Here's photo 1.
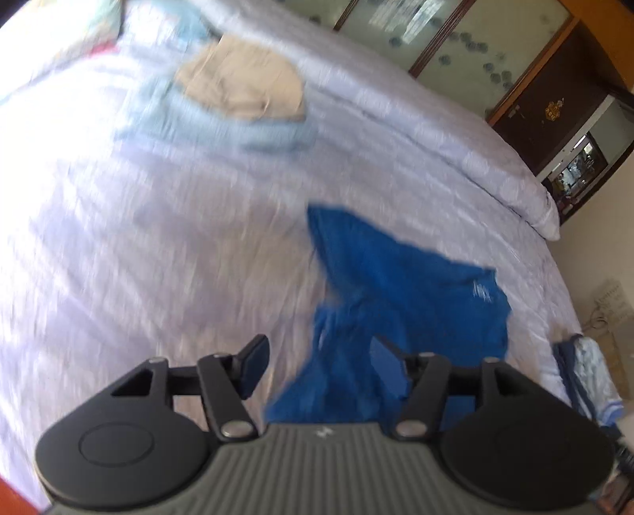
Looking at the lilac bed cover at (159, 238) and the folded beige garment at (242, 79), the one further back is the folded beige garment.
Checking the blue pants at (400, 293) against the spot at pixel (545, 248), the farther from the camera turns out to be the spot at pixel (545, 248).
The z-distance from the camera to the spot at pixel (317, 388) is 229 mm.
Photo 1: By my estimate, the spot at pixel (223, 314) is 234 mm from the camera.
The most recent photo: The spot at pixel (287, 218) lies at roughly 343 mm from the camera.
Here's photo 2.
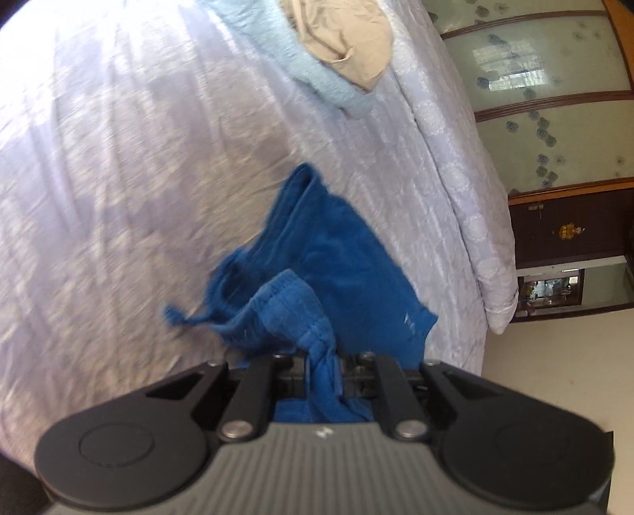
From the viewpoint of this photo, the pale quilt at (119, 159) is 151 mm away.
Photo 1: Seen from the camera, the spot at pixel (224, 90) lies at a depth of 345 mm.
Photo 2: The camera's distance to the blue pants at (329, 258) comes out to 296 mm.
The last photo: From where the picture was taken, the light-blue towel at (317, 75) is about 297 mm away.
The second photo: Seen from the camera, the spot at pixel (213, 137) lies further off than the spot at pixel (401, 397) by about 143 mm.
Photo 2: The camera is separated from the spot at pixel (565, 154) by 1382 mm.
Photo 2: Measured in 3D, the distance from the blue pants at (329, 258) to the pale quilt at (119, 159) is 211 mm.
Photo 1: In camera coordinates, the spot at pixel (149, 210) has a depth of 253 mm.
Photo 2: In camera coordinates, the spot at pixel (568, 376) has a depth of 1344 mm.
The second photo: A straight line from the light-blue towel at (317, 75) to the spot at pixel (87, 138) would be 267 mm long.
